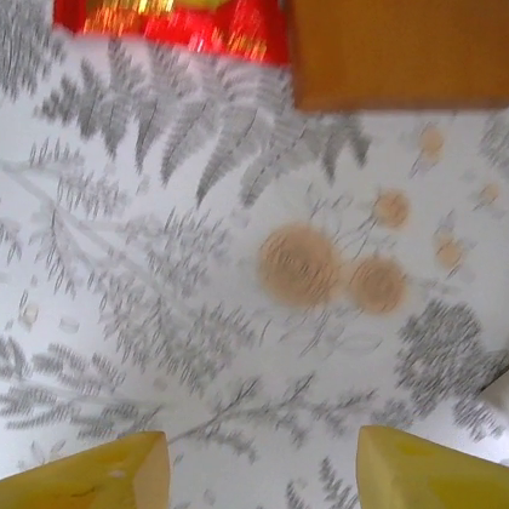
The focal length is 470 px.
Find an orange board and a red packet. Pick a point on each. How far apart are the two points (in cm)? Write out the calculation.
Orange board: at (370, 47), depth ~ 22.5 cm
Red packet: at (246, 27), depth ~ 21.5 cm
Difference in the image plane ~ 5.9 cm
Depth difference = 22.5 - 21.5 = 1.0 cm
Straight-line distance = sqrt(difference in the image plane**2 + depth difference**2) = sqrt(5.9**2 + 1.0**2) = 6.0 cm
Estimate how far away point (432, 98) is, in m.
0.232
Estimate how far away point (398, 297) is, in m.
0.236
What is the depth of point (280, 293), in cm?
22.5
